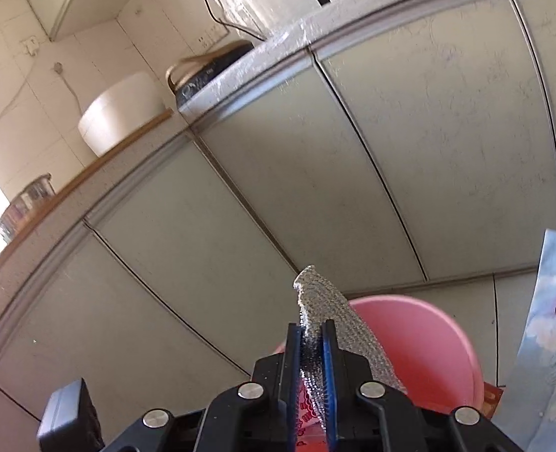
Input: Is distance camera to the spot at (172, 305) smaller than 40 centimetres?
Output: nope
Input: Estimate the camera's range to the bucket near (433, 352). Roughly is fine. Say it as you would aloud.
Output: twenty-six centimetres
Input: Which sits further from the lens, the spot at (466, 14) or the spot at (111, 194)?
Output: the spot at (111, 194)
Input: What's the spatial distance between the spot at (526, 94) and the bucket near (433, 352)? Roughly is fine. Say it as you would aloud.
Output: forty-nine centimetres
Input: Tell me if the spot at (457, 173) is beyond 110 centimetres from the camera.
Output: nope
